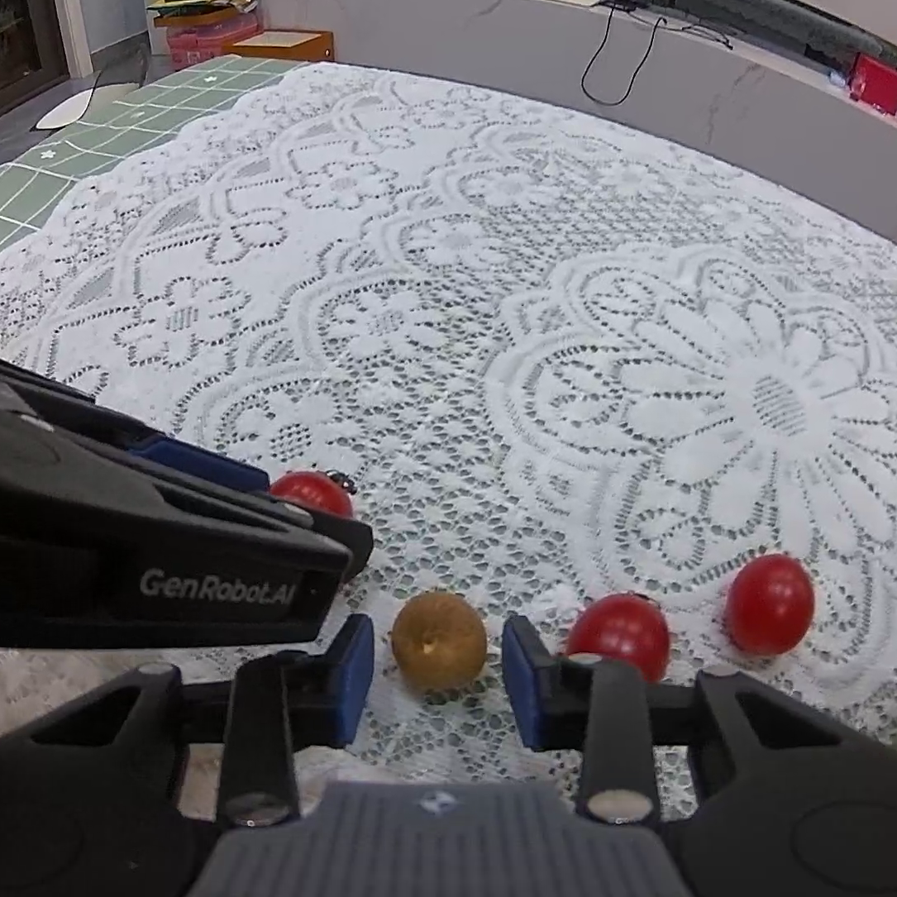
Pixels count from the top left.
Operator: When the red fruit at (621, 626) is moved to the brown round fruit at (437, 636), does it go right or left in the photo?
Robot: left
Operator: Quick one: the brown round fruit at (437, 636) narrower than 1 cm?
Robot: No.
